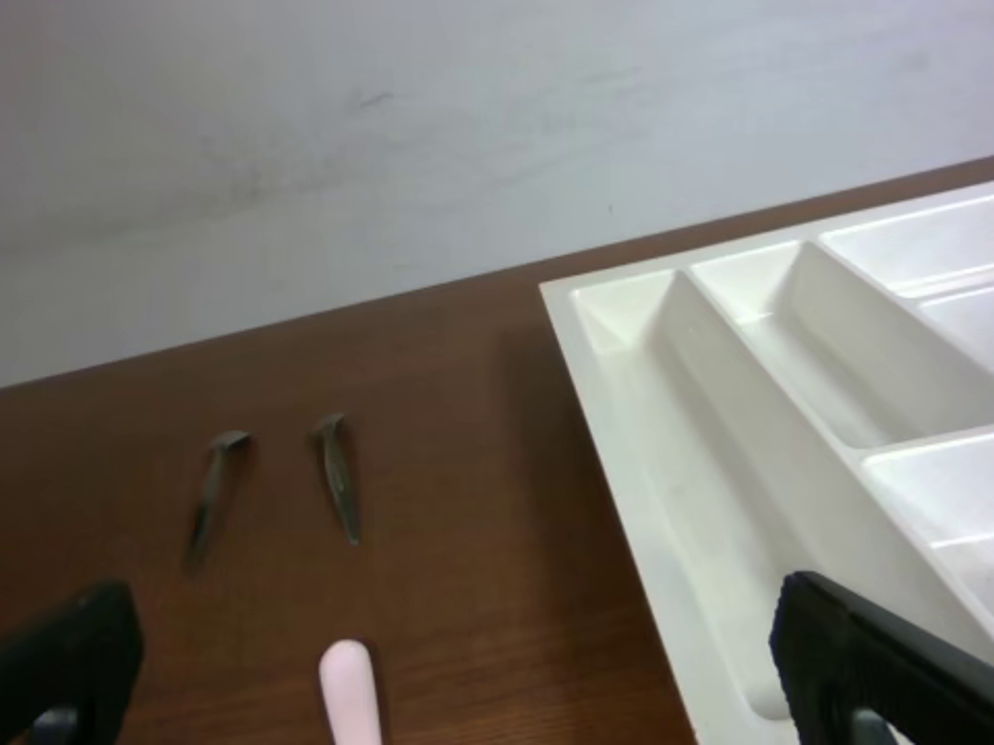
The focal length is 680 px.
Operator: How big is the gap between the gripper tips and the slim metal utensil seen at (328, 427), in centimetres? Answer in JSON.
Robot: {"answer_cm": 37.1}
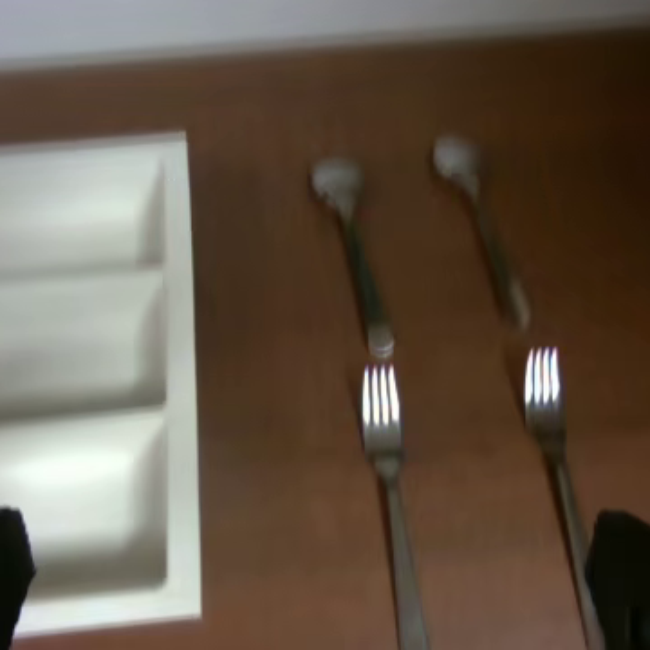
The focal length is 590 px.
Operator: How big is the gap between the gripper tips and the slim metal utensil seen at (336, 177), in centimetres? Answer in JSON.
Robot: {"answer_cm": 41.6}
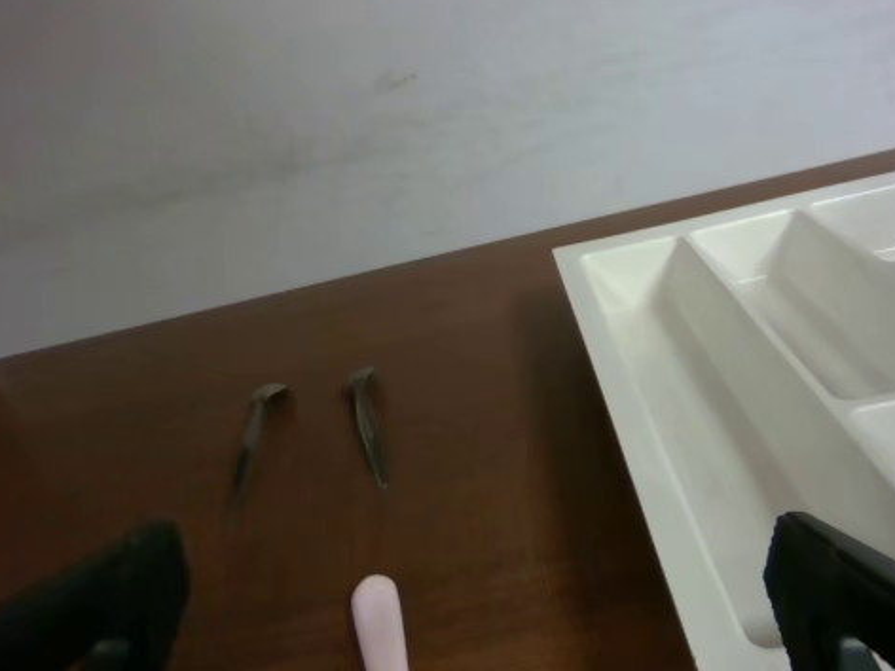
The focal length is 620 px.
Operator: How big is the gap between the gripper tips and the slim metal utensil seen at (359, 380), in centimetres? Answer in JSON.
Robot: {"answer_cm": 37.2}
